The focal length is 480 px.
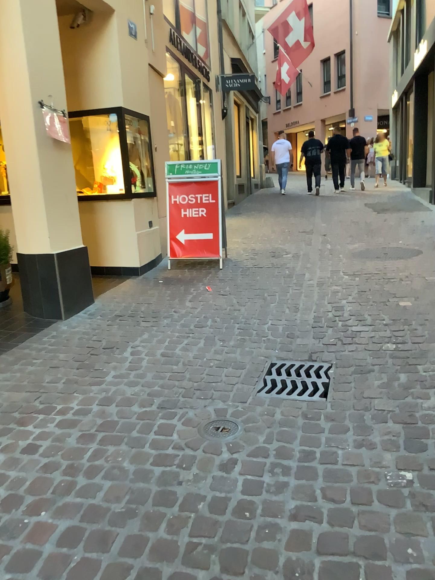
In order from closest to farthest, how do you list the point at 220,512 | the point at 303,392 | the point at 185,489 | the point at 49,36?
the point at 220,512 < the point at 185,489 < the point at 303,392 < the point at 49,36

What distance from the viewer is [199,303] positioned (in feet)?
13.3

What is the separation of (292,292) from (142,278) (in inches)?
63.4

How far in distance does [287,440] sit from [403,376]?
0.84 metres

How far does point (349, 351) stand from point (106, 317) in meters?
1.89

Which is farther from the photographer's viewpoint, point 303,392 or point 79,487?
point 303,392

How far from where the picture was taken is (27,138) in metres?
3.64

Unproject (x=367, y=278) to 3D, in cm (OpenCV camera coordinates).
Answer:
(135, -10, 436)

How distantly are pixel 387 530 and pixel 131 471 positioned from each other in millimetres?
955

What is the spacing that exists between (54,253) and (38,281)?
10.1 inches

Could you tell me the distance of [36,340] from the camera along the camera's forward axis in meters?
3.42

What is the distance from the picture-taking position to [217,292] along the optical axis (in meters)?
4.35

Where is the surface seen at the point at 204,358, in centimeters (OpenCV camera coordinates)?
(-8, 42, 300)

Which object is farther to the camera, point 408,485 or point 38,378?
point 38,378

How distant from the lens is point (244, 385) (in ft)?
8.69

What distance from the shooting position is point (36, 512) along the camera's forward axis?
171 centimetres

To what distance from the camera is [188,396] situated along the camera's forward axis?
253 cm

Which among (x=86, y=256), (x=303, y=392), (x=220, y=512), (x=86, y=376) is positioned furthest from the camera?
(x=86, y=256)

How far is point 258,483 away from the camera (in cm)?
182

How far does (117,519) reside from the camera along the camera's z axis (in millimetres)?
1662

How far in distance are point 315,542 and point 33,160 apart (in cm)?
325

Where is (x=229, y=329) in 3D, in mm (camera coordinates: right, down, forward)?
(82, 278, 3469)

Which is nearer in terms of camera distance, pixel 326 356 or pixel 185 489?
pixel 185 489
